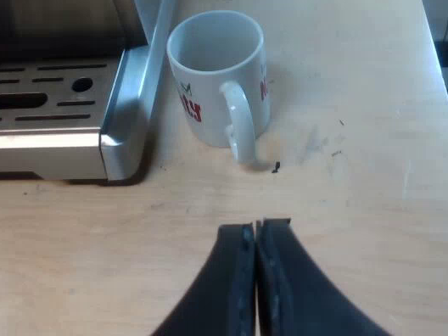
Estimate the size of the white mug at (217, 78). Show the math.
True size ~ 12.1 cm
Endpoints: (213, 11), (223, 146)
Size in the image = sqrt((223 - 213)**2 + (146 - 11)**2) = 135 px
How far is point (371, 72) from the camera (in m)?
0.528
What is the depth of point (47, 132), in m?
0.436
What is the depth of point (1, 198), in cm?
46.8
